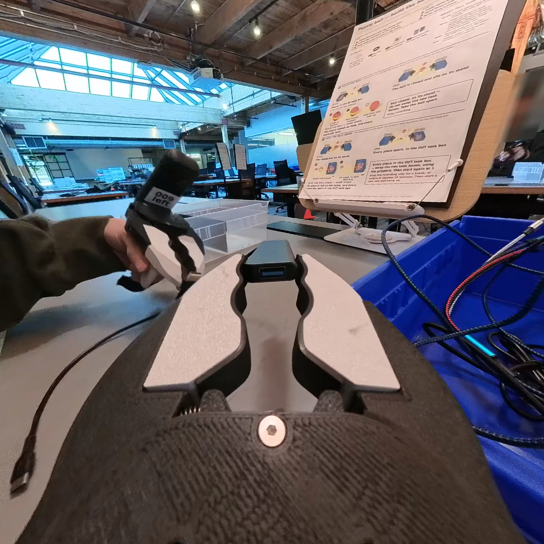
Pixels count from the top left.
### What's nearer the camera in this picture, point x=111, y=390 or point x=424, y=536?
Point x=424, y=536

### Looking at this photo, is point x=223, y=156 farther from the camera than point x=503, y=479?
Yes

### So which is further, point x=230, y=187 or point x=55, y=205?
Point x=230, y=187

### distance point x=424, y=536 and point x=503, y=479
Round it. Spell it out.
Eleven centimetres

